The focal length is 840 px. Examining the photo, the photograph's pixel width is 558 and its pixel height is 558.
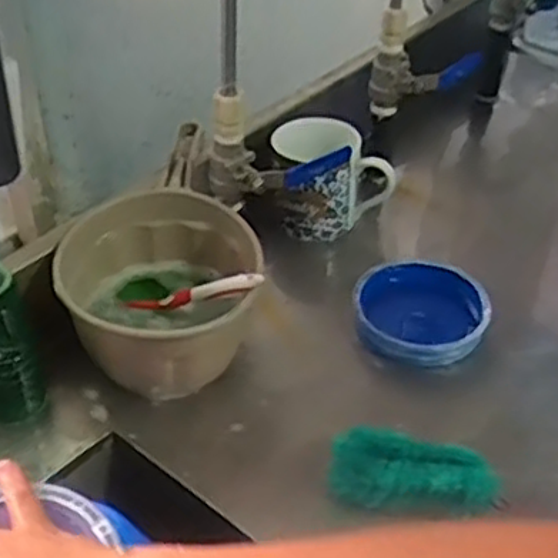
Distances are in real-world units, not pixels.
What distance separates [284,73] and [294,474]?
1.00 m

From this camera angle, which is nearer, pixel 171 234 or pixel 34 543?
pixel 34 543

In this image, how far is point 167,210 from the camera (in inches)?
30.19

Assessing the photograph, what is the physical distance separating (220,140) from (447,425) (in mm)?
312

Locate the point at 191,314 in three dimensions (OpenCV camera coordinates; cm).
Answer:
(-7.8, 3.2, 75.1)

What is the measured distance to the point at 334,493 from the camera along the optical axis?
64.4 cm

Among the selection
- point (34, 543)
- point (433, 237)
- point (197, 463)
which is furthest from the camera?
point (433, 237)

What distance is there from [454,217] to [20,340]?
67.7 centimetres

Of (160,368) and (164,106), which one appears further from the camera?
(164,106)

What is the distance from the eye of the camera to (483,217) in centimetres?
112.1

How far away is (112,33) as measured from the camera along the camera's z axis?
2.704 ft

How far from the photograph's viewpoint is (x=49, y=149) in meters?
0.80

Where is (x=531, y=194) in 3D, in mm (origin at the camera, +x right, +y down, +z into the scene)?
(314, -104, 1068)

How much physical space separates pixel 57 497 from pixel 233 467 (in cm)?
24.2

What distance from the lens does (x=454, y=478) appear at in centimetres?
63.4

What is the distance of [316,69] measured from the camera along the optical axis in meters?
1.47

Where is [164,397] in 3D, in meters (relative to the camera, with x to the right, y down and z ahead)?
(-0.098, 0.102, 0.718)

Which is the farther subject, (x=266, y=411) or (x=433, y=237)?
(x=433, y=237)

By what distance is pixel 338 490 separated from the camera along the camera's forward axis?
64.0cm

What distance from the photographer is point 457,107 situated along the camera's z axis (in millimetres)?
1145

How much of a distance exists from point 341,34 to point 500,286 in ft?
1.63

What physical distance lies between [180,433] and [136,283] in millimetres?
163

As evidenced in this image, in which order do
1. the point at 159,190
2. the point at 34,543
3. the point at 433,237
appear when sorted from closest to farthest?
the point at 34,543 < the point at 159,190 < the point at 433,237
